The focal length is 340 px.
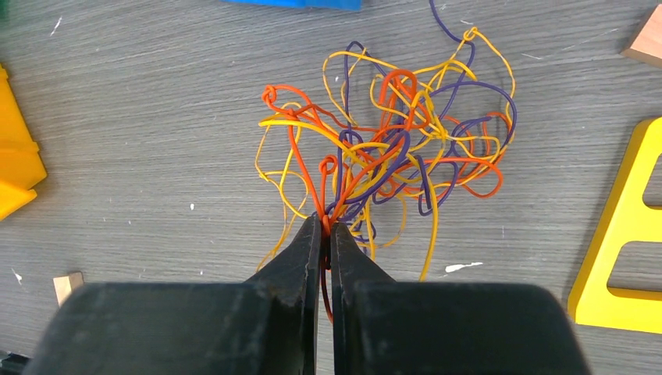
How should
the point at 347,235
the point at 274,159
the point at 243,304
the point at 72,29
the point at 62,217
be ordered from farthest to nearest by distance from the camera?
the point at 62,217, the point at 72,29, the point at 274,159, the point at 347,235, the point at 243,304

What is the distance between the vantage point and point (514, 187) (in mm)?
225

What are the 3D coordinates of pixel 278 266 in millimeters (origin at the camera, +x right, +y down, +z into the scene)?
(-15, 21, 91)

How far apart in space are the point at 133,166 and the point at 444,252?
29.7cm

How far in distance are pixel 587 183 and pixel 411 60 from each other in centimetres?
14.0

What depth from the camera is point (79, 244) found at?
36.3 cm

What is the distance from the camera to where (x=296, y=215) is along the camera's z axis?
277 millimetres

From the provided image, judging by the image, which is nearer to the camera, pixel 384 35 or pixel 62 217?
pixel 384 35

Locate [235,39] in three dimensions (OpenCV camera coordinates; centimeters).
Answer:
(-8.1, -12.4, 27.9)

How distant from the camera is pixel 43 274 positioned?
38.7 cm

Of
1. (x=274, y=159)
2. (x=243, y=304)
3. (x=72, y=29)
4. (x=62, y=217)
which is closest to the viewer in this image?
(x=243, y=304)

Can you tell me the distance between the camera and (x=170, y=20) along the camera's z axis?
29.8cm

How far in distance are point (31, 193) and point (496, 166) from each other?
0.430 m

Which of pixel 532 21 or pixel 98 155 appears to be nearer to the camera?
pixel 532 21

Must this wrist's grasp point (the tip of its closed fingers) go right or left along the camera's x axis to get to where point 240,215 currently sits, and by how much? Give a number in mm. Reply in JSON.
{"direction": "left", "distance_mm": 77}

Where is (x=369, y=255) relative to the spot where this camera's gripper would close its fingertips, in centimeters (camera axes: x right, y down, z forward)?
(3.1, 3.4, 11.1)

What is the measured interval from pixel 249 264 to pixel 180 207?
0.283ft

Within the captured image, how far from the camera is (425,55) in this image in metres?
0.234

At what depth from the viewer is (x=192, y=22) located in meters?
0.291

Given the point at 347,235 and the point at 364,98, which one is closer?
the point at 347,235

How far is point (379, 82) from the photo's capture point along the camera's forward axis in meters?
0.246

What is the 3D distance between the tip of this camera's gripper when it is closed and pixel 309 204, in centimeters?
12.4

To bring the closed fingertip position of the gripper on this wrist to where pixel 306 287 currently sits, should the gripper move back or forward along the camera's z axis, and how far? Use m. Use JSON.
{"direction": "back", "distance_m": 0.074}

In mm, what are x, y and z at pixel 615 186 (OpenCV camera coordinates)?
(171, -1, 202)

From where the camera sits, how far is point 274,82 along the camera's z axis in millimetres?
272

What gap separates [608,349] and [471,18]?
0.767ft

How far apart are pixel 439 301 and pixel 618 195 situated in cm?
22.5
